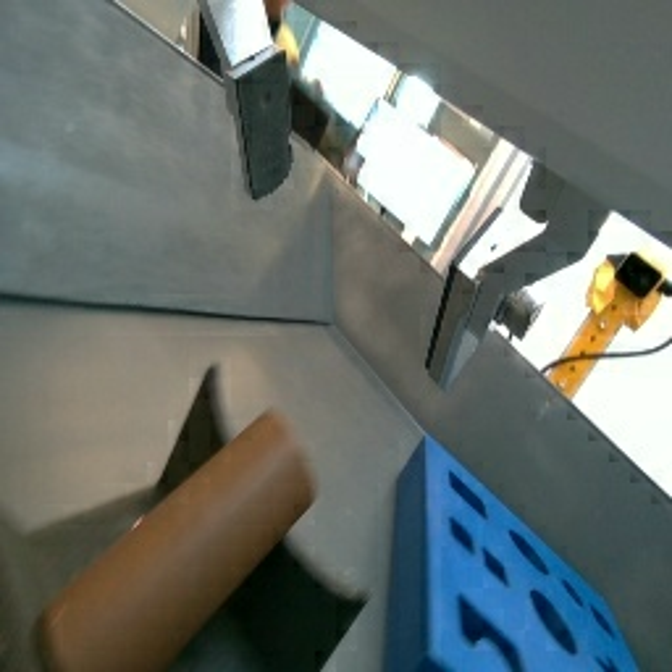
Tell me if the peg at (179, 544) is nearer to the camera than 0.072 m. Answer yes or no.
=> no
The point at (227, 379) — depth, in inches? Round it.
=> 15 in, roughly.
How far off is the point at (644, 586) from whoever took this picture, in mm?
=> Maybe 470 mm.
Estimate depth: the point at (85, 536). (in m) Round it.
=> Its depth is about 0.19 m.
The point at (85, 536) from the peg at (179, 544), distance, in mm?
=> Approximately 77 mm.
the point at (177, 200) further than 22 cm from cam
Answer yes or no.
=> yes
